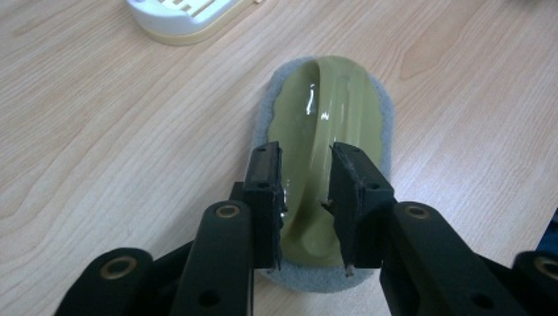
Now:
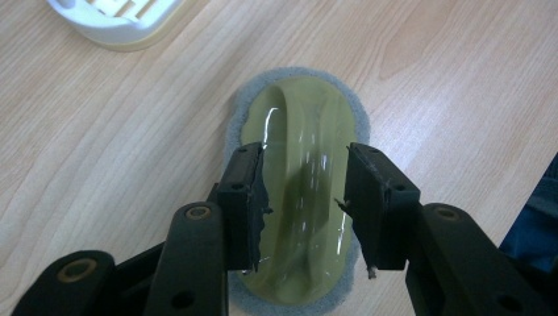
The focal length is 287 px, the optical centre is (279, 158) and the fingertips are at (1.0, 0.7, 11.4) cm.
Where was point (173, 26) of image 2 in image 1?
[219, 29]
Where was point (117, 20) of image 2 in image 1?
[177, 12]
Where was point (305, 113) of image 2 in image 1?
[337, 81]
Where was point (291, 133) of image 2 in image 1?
[322, 102]
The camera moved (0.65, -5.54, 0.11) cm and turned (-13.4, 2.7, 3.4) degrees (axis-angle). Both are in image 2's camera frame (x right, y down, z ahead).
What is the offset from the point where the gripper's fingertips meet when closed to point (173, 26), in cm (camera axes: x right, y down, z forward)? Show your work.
In image 1: (219, 29)
Lens distortion: small
Corrected for the turn = (219, 29) rotated by (13.4, -2.7, -3.4) degrees = (183, -60)
Shift in y = -60 - 26 = -86 px
Pixels from centre = -60 - 158 = -218 px
Depth = (focal length · move down - pixels from centre · move ahead) / shift = (287 · (-5.54) - (-218) · 0.11) / (-86) = (-1589.98 - (-23.98)) / (-86) = -1566 / (-86) = 18.2 cm
Right of the camera = (x - centre x) · depth / focal length = (173 - 279) · 18.2 / 287 = -6.7 cm
Down from the camera = (y - centre y) · depth / focal length = (26 - 158) · 18.2 / 287 = -8.4 cm
From the fingertips = (right, down, depth) - fingertips = (-6.7, -8.4, 18.2) - (1.0, 0.7, 11.4) = (-7.7, -9.1, 6.8) cm
Between the fingers? no
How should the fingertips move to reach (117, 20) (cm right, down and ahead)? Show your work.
In image 1: (177, 12)
Lens distortion: small
Corrected for the turn = (177, 12) rotated by (13.4, -2.7, -3.4) degrees = (130, -82)
Shift in y = -82 - 20 = -102 px
Pixels from centre = -82 - 158 = -240 px
Depth = (focal length · move down - pixels from centre · move ahead) / shift = (287 · (-5.54) - (-240) · 0.11) / (-102) = (-1589.98 - (-26.4)) / (-102) = -1563.58 / (-102) = 15.3 cm
Right of the camera = (x - centre x) · depth / focal length = (117 - 279) · 15.3 / 287 = -8.6 cm
Down from the camera = (y - centre y) · depth / focal length = (20 - 158) · 15.3 / 287 = -7.4 cm
From the fingertips = (right, down, depth) - fingertips = (-8.6, -7.4, 15.3) - (1.0, 0.7, 11.4) = (-9.6, -8.1, 3.9) cm
Between the fingers? no
